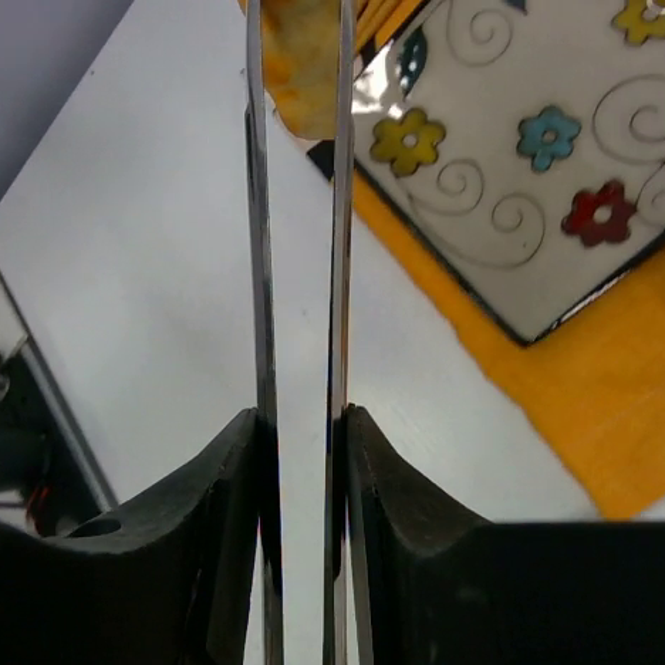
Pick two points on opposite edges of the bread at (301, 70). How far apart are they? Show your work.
Actual size ~ 2.3 cm
Opposite edges: (263, 70), (337, 70)
Apparent size = 337 - 263 = 74 px
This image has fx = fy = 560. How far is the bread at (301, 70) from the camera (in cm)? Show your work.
Depth = focal length * actual size / apparent size = 560 * 2.3 / 74 = 17.4 cm
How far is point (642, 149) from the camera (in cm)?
29.7
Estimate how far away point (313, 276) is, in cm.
40.5
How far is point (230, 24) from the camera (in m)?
0.455
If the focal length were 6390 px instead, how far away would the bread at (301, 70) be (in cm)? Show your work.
Depth = focal length * actual size / apparent size = 6390 * 2.3 / 74 = 198.6 cm
